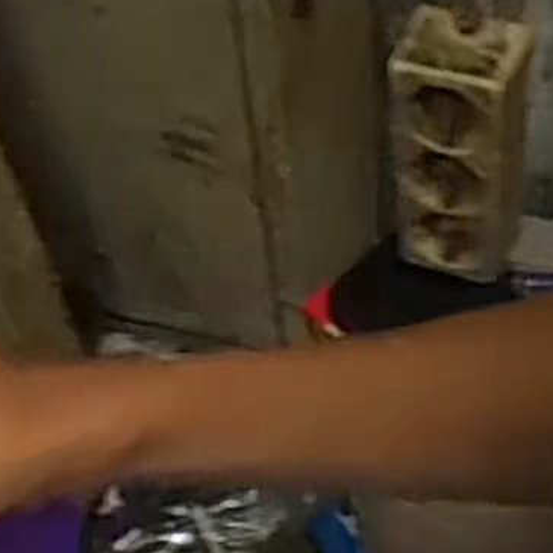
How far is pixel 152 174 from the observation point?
1.058m

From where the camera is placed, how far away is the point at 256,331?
1211 millimetres

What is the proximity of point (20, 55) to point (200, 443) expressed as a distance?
70.4 cm

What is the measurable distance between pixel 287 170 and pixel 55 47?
215 millimetres

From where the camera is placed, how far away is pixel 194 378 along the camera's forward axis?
1.077 feet

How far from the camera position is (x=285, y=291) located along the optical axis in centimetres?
110.6

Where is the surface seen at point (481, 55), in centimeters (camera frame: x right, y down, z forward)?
(9.2, -9.8, 53.7)

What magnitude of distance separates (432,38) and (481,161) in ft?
0.204

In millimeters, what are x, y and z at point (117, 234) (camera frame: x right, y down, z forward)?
(-146, -38, 1087)

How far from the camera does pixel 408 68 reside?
543 millimetres

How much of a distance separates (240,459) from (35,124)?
0.720 metres

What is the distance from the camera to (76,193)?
1047mm

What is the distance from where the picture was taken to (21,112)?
3.260ft

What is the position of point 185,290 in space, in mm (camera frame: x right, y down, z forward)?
(-90, 15, 1167)

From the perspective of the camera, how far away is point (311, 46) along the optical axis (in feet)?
3.409

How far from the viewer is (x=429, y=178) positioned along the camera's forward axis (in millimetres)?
593
